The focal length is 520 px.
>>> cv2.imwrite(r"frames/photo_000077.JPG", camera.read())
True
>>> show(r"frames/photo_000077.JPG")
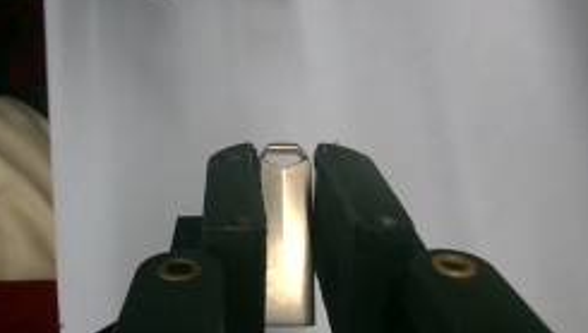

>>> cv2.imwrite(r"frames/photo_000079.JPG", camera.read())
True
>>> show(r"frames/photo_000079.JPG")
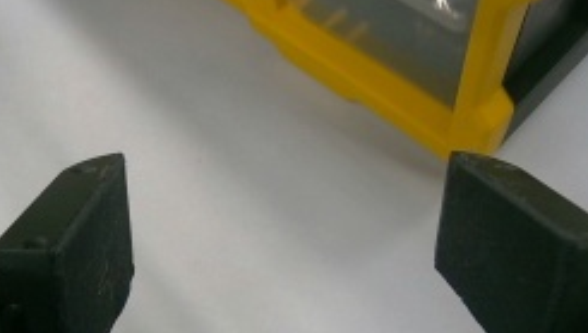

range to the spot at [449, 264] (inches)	4
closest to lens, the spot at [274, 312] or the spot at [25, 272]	spot at [25, 272]
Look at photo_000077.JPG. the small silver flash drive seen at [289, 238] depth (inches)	4
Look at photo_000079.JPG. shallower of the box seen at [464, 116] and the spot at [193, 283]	box seen at [464, 116]
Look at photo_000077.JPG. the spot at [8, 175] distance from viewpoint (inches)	12
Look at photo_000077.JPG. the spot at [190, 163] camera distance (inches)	10
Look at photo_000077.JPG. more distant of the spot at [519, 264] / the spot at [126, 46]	spot at [126, 46]
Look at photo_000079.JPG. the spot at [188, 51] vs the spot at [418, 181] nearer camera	spot at [418, 181]
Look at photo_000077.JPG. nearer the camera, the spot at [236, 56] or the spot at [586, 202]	spot at [586, 202]
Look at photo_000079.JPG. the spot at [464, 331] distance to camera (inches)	9
